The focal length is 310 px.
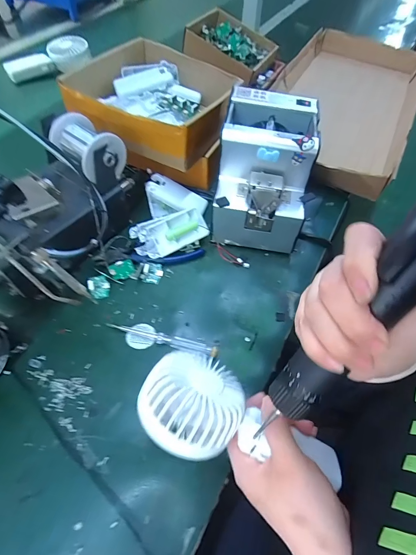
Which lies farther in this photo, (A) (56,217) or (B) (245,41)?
(B) (245,41)

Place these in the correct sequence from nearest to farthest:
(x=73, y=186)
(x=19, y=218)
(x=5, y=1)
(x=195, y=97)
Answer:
(x=19, y=218) < (x=73, y=186) < (x=195, y=97) < (x=5, y=1)

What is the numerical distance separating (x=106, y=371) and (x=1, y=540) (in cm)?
16.4

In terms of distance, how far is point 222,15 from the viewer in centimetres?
66.3

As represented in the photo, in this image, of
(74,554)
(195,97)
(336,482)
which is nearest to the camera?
(336,482)

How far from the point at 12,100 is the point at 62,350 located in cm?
70.3

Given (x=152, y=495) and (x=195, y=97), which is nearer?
(x=152, y=495)

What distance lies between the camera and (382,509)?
0.647ft

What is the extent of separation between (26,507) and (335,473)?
11.29 inches

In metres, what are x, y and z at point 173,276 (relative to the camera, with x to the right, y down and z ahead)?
(-0.046, -0.001, 0.445)

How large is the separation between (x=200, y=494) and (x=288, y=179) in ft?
1.281

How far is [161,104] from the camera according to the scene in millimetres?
499

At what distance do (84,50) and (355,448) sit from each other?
900 millimetres

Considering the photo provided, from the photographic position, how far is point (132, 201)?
1.711 ft

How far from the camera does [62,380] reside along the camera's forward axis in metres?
0.366

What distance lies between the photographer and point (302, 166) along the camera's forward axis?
15.83 inches

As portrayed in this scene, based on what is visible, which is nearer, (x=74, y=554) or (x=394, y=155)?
(x=74, y=554)

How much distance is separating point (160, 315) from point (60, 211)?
0.183m

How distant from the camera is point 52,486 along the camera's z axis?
0.309 meters

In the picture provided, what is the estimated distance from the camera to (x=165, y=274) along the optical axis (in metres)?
0.445

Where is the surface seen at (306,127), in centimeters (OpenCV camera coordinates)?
(14.5, -21.8, 44.4)

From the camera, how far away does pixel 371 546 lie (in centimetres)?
18.6

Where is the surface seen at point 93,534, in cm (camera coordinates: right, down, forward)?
(-10.3, 23.4, 28.6)
